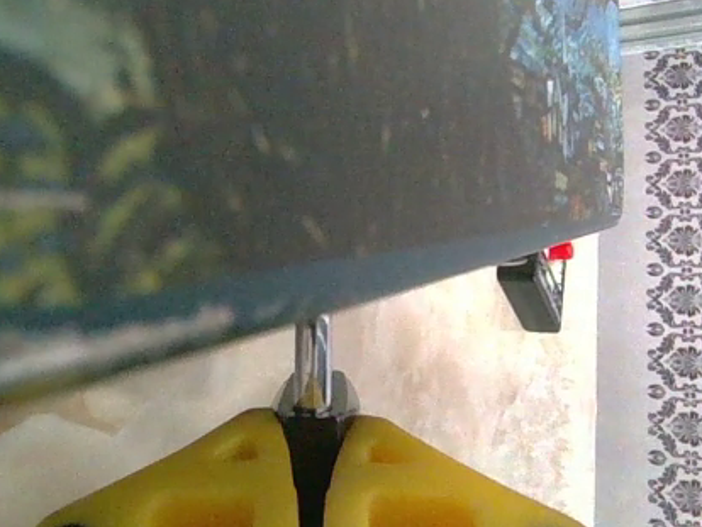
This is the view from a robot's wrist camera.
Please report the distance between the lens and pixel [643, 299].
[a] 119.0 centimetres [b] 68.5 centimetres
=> b
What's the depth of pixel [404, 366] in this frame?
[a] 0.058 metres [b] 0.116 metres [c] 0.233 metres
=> c
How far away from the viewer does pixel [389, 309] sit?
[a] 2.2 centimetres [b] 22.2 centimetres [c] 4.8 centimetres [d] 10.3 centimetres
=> b
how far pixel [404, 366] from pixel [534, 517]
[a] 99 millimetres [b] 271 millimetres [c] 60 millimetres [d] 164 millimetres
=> d
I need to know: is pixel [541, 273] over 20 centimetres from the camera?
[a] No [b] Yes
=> b
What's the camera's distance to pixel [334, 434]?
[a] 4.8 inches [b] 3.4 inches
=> b
